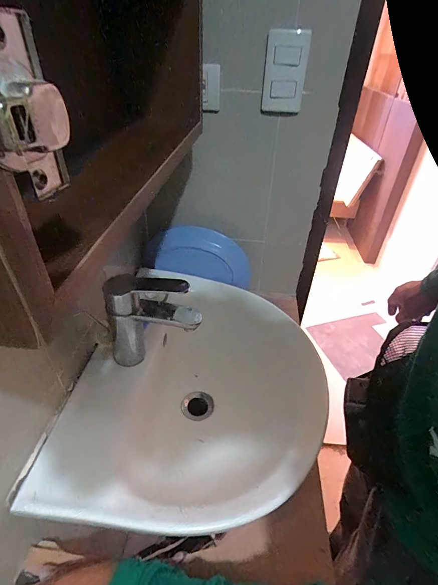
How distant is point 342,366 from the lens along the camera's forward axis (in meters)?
1.610

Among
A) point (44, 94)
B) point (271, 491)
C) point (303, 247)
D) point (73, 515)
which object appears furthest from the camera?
point (303, 247)

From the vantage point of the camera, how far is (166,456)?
0.518 metres

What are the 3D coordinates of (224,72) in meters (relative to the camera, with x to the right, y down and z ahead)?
(0.009, -0.368, 0.529)

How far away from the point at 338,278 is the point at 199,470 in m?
2.028

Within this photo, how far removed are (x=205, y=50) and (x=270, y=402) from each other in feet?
1.918

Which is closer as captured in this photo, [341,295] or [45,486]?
[45,486]

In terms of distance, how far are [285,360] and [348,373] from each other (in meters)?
1.105

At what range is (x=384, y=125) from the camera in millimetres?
2069

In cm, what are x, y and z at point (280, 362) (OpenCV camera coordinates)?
(12.0, 13.7, 62.0)

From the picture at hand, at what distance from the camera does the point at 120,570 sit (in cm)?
33.7

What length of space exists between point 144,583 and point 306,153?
2.242 feet

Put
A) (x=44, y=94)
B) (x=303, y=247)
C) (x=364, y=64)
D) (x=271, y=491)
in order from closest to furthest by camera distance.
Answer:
(x=44, y=94) → (x=271, y=491) → (x=364, y=64) → (x=303, y=247)

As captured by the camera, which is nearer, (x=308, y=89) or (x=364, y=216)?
(x=308, y=89)

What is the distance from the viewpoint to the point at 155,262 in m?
0.695

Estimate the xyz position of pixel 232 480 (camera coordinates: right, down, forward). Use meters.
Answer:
(0.019, 0.266, 0.446)

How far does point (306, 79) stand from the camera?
0.532 metres

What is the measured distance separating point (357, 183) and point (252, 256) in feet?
5.720

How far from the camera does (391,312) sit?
0.734 m

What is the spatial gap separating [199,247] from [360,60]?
0.436m

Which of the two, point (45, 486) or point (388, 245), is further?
point (388, 245)

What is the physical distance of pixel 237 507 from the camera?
385mm

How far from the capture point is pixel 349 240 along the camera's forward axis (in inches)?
89.38
